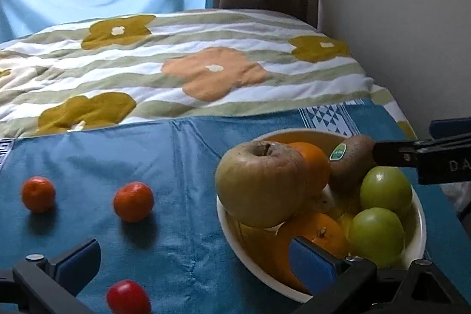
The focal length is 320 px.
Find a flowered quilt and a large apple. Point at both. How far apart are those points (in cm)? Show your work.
Flowered quilt: pixel (85, 75), depth ≈ 88.2 cm
Large apple: pixel (259, 179), depth ≈ 21.9 cm
Difference across the image ≈ 47.2 cm
Depth difference = 88.2 − 21.9 = 66.3 cm
Straight-line distance = √(difference across the image² + depth difference²) = √(47.2² + 66.3²) = 81.4 cm
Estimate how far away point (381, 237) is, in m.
0.218
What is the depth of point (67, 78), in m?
0.892
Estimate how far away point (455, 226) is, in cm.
25.4
